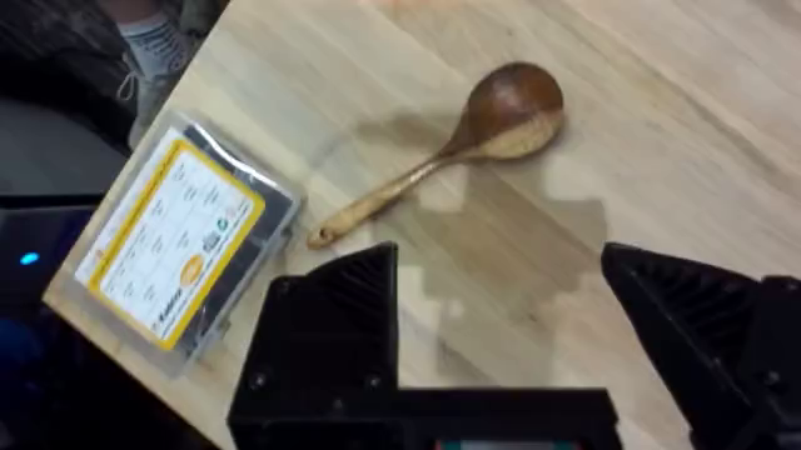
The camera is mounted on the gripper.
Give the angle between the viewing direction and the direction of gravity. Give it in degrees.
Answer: 8
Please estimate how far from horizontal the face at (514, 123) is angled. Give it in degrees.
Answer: 5
